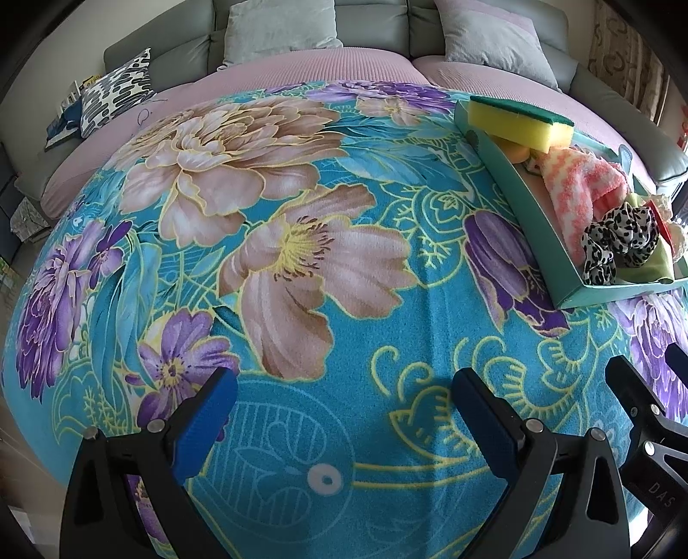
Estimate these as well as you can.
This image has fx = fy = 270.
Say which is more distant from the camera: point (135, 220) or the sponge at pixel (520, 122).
My answer is point (135, 220).
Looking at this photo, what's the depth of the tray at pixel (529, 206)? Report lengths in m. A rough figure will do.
Estimated at 0.14 m.
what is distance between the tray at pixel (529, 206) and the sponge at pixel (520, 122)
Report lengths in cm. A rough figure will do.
They're about 7 cm apart.
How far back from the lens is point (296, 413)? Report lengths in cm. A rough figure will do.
11 cm or so.
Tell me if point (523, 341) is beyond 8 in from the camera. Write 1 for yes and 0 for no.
0
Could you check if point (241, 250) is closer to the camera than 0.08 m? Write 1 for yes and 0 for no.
0
